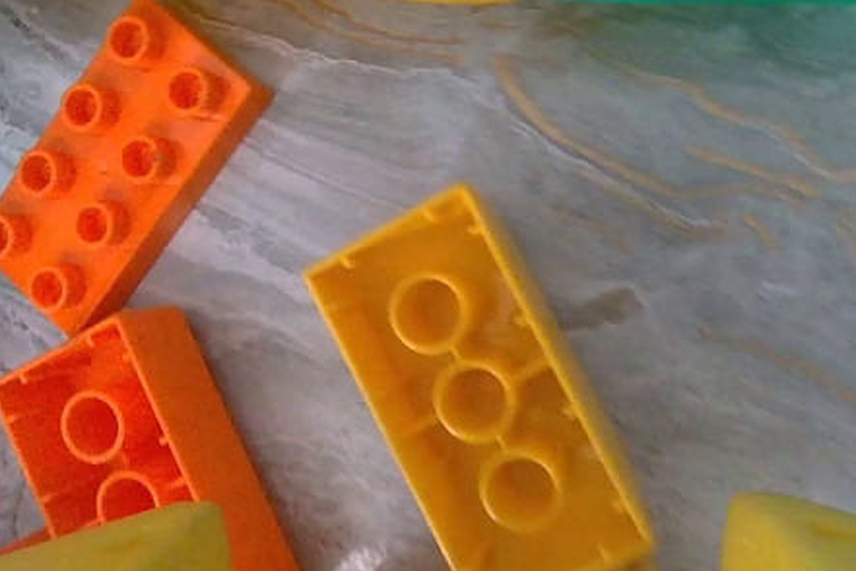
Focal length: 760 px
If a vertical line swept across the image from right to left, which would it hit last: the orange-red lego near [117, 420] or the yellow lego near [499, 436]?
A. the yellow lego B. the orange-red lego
B
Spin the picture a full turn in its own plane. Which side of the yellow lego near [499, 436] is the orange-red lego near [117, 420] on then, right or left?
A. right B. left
B
